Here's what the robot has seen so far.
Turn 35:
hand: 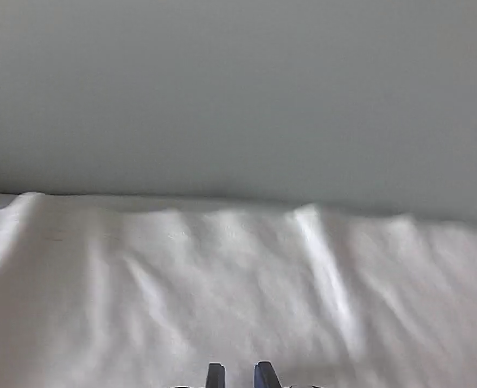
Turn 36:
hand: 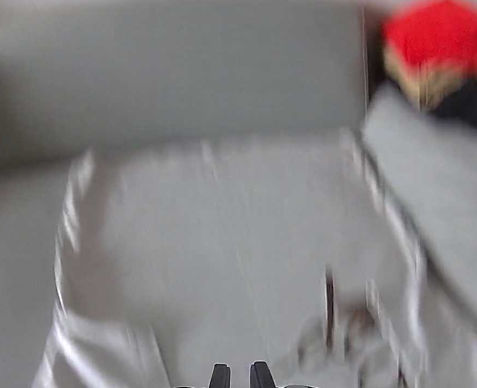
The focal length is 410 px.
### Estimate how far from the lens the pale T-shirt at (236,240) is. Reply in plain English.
The depth is 43.2 cm.

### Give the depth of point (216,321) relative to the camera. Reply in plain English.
34.1 cm.

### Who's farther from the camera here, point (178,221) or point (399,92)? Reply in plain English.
The farther one is point (399,92).

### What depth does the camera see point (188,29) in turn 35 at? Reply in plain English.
The camera is 27.9 cm from point (188,29) in turn 35.

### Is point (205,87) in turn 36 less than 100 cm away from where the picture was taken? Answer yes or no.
yes

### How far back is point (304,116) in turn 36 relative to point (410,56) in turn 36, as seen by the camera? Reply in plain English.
Something like 9.3 cm.

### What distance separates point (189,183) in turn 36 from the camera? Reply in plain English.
It's roughly 52.4 cm from the lens.

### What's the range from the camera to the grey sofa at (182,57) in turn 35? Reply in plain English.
Roughly 28.4 cm from the viewpoint.

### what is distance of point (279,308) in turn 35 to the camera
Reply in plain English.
Roughly 20.4 cm.

